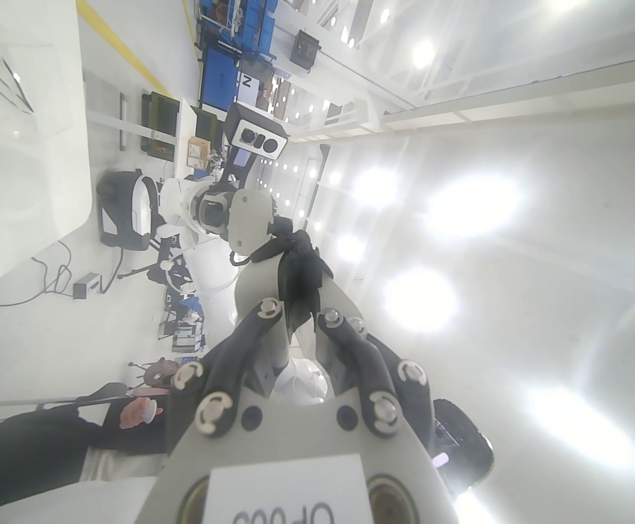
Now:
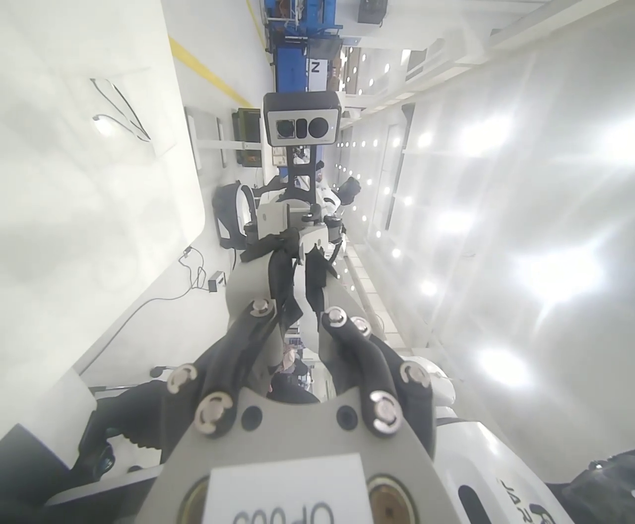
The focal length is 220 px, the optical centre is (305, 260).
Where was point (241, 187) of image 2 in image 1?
[142, 178]
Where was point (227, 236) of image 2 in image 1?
[113, 231]
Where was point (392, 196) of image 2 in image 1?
[306, 219]
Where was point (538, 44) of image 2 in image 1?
[409, 132]
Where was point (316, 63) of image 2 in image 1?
[248, 78]
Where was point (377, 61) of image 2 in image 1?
[303, 99]
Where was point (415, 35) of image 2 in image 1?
[334, 92]
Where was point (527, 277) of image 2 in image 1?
[394, 298]
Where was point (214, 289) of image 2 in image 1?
[82, 295]
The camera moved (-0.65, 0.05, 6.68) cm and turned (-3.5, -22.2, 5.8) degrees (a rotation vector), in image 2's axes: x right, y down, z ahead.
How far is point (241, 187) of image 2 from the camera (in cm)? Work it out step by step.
Match in image 1: (142, 178)
Lens distortion: small
Without the rotation = (142, 178) rotated by (3.5, 22.2, -5.8) degrees = (240, 189)
Shift in y = 189 − 187 = 2 px, too small to triangulate
Estimated depth ≈ 241.9 cm
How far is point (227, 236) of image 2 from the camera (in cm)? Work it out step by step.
Match in image 1: (113, 231)
Lens distortion: small
Without the rotation = (113, 231) rotated by (3.5, 22.2, -5.8) degrees = (227, 236)
Shift in x = 227 − 227 = 0 px, too small to triangulate
Estimated depth ≈ 246.8 cm
